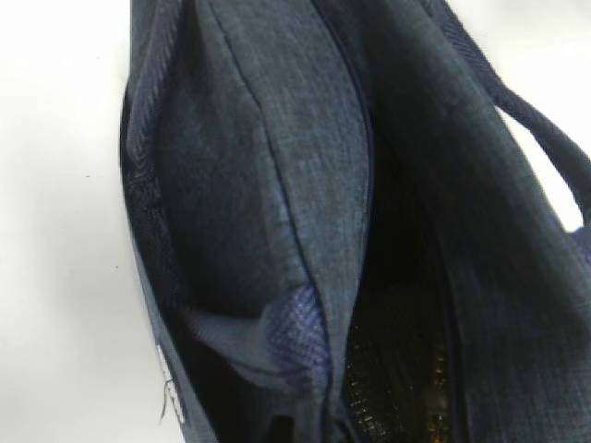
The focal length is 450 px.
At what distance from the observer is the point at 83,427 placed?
277mm

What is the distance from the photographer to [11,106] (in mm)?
360

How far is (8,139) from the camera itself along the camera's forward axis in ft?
1.142

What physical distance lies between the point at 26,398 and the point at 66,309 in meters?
0.056

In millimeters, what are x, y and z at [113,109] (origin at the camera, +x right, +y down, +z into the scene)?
(-147, -78, 368)

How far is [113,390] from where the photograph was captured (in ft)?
0.942

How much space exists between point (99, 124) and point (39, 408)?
0.674 feet

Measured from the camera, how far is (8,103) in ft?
1.182

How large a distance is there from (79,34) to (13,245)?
7.52 inches

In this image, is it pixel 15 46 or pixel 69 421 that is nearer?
pixel 69 421

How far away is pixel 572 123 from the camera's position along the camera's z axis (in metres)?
0.407

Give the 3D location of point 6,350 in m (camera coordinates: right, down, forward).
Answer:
(-0.183, 0.091, 0.290)

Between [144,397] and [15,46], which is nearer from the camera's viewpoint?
[144,397]

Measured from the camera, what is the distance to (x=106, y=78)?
379mm

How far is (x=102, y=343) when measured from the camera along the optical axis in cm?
29.7

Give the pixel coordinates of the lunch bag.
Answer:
(268, 184)

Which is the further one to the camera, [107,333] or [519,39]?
[519,39]

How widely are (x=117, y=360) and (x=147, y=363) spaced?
1.9cm
